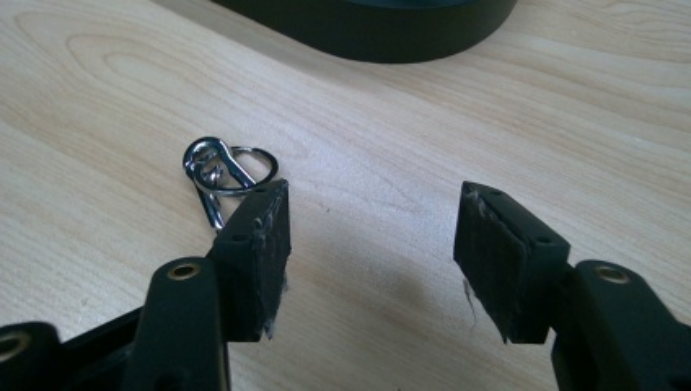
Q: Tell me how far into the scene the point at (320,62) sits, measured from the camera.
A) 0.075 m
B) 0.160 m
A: B) 0.160 m
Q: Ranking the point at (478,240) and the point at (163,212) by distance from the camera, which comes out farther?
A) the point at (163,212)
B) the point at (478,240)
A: A) the point at (163,212)
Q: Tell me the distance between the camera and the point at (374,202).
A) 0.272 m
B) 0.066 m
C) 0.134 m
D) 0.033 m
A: C) 0.134 m
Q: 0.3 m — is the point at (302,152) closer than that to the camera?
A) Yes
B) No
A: A) Yes
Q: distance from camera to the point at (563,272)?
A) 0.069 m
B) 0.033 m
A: A) 0.069 m
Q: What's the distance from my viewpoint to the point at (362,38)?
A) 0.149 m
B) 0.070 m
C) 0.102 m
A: A) 0.149 m
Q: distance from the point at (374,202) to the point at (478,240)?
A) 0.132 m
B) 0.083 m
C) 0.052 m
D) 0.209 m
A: C) 0.052 m
